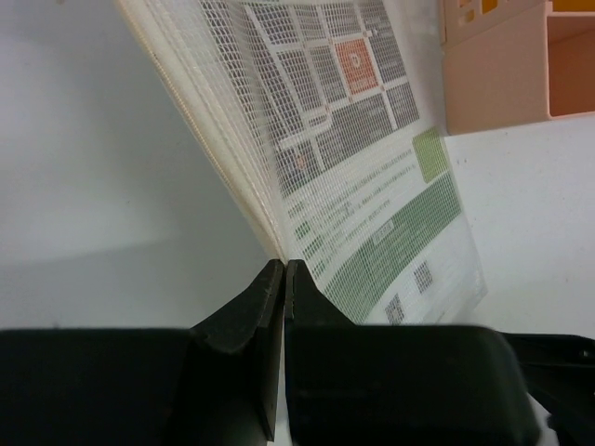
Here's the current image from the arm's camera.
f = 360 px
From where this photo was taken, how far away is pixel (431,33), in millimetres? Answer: 286 millimetres
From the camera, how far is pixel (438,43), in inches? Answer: 11.4 inches
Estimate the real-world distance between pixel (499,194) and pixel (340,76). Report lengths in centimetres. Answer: 19.5 centimetres
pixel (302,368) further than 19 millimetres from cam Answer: yes
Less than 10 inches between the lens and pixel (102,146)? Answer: yes
